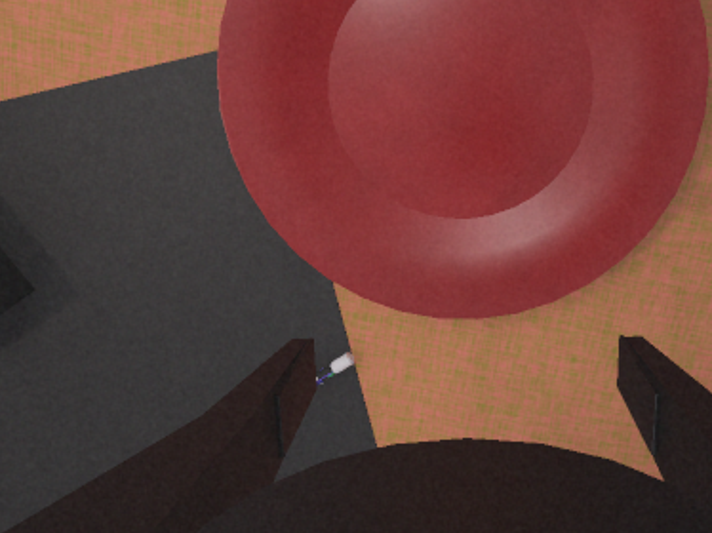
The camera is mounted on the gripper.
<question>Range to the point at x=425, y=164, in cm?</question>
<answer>31.4 cm from the camera.</answer>
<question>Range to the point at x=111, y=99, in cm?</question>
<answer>35.0 cm from the camera.</answer>
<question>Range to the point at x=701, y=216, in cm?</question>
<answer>29.0 cm from the camera.</answer>
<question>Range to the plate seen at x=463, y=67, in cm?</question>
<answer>29.1 cm from the camera.</answer>
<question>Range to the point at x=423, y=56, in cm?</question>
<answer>29.4 cm from the camera.</answer>
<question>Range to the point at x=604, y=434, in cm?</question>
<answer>34.9 cm from the camera.</answer>
